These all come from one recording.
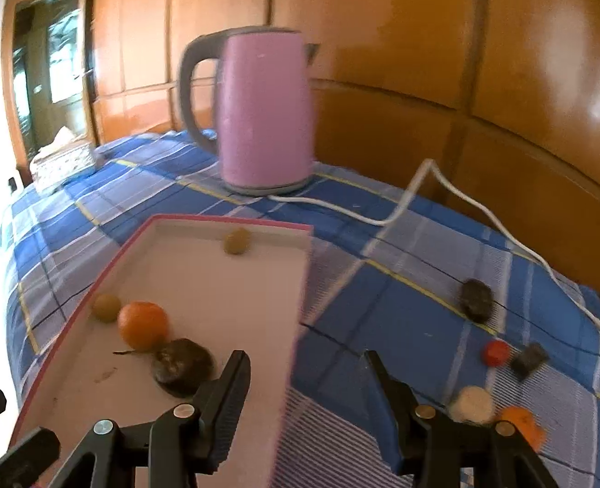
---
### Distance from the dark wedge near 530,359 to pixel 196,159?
24 in

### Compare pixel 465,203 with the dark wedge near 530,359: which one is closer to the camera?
the dark wedge near 530,359

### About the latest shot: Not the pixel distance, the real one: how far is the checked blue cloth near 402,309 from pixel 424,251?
4 in

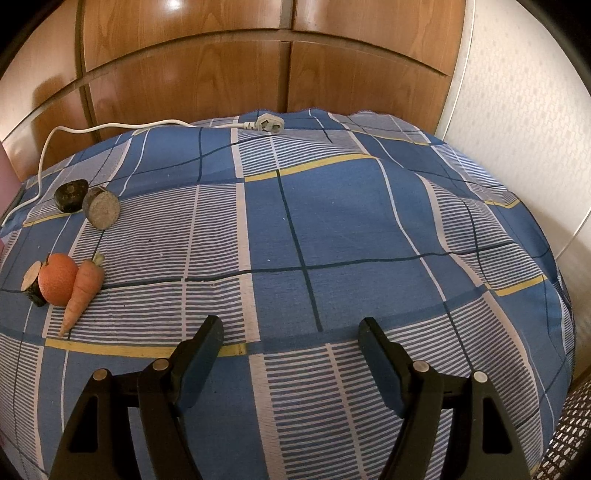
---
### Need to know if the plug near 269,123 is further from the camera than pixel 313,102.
no

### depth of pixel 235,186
8 in

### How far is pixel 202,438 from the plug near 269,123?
13 in

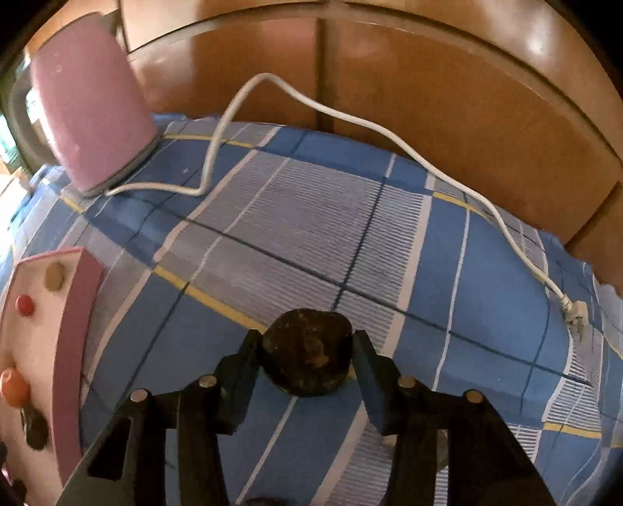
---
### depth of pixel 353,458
4 in

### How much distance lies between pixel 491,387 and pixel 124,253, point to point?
12 in

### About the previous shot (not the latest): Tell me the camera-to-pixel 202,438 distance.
3 in

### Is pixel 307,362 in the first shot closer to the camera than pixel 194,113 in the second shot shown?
yes

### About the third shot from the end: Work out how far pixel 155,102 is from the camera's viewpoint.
30 in

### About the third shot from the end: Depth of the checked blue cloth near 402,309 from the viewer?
10 in

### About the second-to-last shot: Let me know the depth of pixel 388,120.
14 in

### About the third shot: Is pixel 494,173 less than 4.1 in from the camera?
no

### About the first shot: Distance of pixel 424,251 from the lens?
13 in

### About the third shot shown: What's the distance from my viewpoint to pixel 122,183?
8 in

